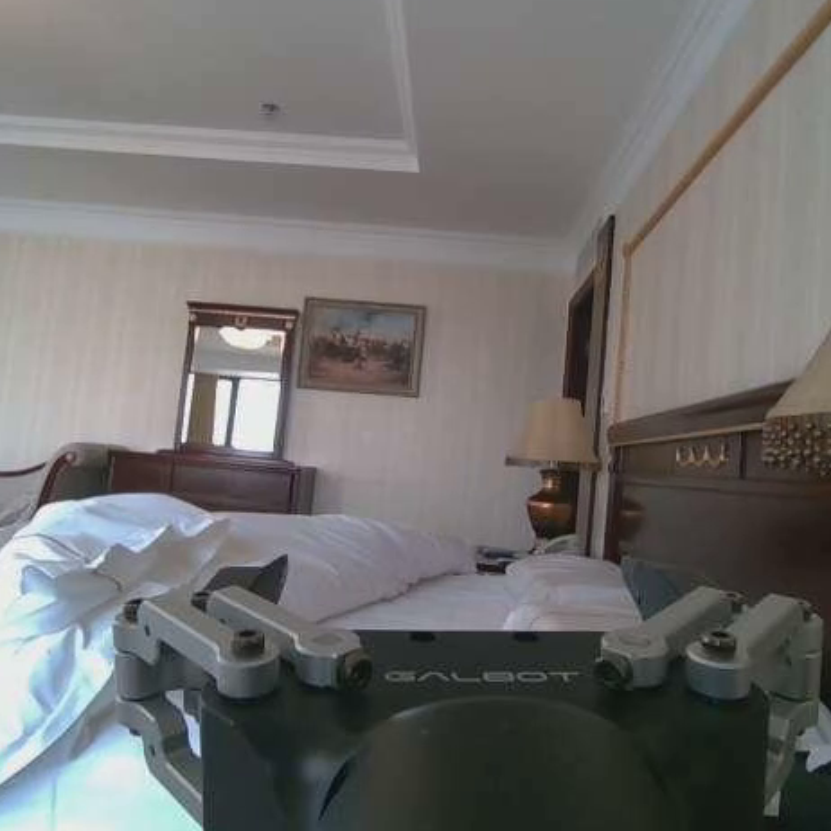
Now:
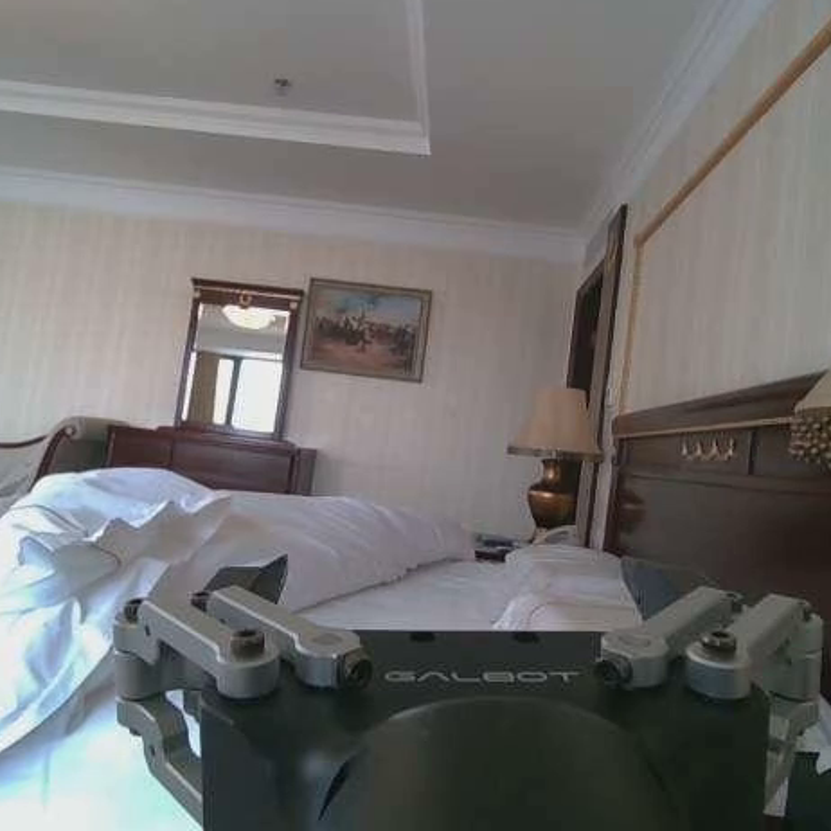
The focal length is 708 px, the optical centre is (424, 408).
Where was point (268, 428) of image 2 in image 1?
[268, 448]
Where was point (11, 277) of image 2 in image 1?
[9, 307]
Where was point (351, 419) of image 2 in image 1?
[350, 436]
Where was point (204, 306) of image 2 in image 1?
[200, 329]
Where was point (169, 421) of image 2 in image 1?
[169, 444]
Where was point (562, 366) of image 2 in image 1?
[557, 376]
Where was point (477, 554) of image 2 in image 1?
[478, 567]
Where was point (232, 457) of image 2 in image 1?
[232, 478]
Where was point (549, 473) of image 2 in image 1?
[548, 484]
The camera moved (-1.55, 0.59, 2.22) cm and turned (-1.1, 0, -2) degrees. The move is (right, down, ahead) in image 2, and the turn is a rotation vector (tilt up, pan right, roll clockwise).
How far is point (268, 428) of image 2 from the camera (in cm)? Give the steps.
Same point in image 1: (268, 448)
Lens distortion: small
With the camera's turn undone = (268, 448) rotated by (1.1, 0, 2) degrees = (267, 429)
Shift in x = 267 - 268 = -1 px, too small to triangulate
Estimated depth ≈ 449.4 cm
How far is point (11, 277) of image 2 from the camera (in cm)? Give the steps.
Same point in image 1: (9, 307)
Lens distortion: small
With the camera's turn undone = (9, 307) rotated by (1.1, 0, 2) degrees = (12, 279)
Shift in y = 279 - 277 = 2 px, too small to triangulate
Estimated depth ≈ 461.2 cm
